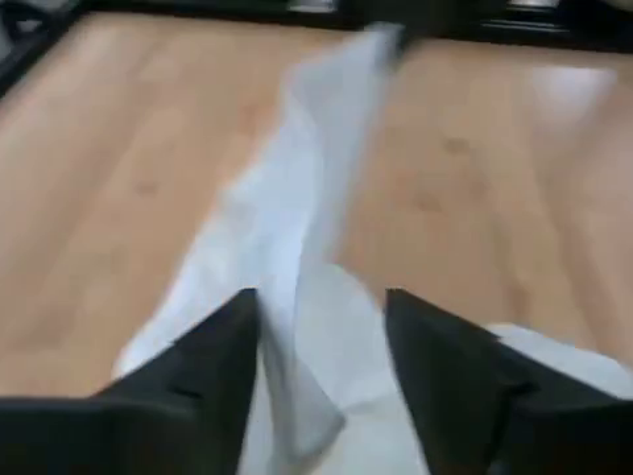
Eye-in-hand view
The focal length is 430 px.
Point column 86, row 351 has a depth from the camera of 0.265 meters.
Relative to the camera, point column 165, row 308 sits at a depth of 0.286 meters.
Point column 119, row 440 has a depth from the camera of 0.035 meters.
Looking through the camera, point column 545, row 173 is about 0.409 meters away.
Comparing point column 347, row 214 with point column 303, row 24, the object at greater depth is point column 303, row 24.
